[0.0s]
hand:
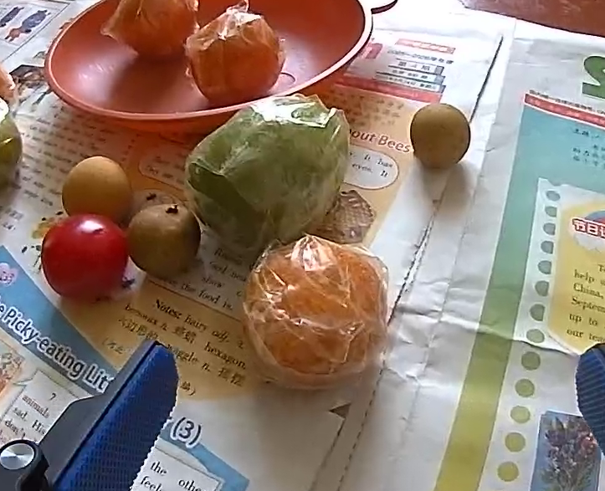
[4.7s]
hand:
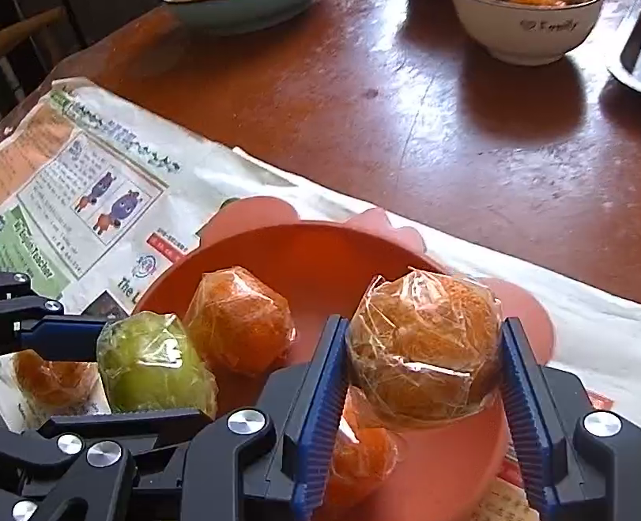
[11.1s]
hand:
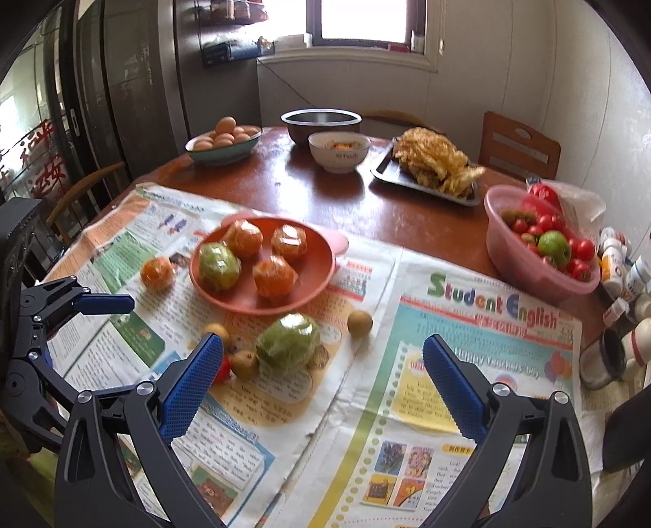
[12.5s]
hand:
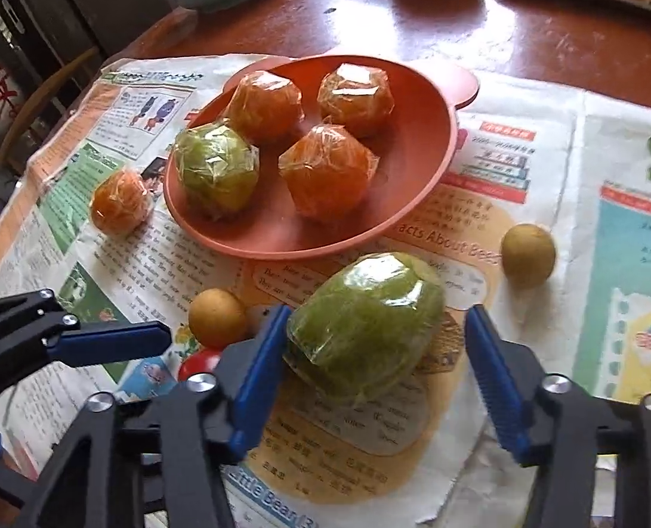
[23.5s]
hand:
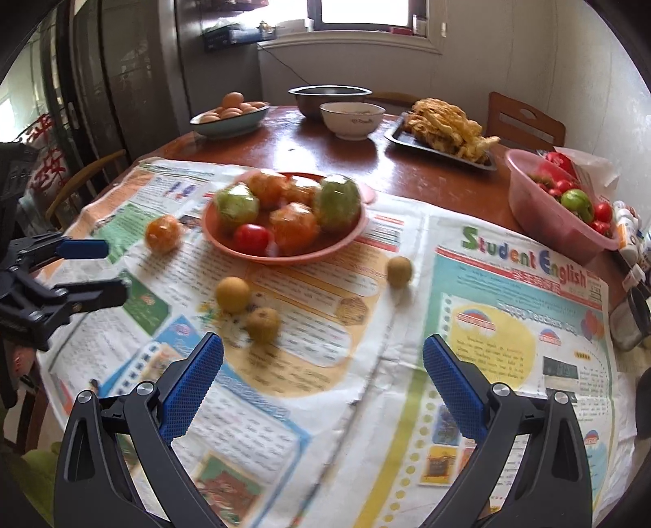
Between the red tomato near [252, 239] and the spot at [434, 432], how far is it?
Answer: 0.195 m
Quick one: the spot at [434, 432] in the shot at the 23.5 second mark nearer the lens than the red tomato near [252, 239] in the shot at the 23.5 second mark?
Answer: yes
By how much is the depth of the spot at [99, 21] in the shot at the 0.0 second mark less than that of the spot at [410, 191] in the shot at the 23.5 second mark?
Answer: 0.048 m
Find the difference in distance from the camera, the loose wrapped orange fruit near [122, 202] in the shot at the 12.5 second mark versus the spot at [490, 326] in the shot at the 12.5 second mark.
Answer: 0.093 m
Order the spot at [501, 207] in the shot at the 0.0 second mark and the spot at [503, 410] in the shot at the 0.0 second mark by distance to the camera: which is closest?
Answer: the spot at [503, 410] in the shot at the 0.0 second mark
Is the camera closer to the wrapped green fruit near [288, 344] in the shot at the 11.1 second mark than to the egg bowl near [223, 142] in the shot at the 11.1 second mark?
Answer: yes
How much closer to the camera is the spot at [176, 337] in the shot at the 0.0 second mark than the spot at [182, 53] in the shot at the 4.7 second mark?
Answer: 0.270 m
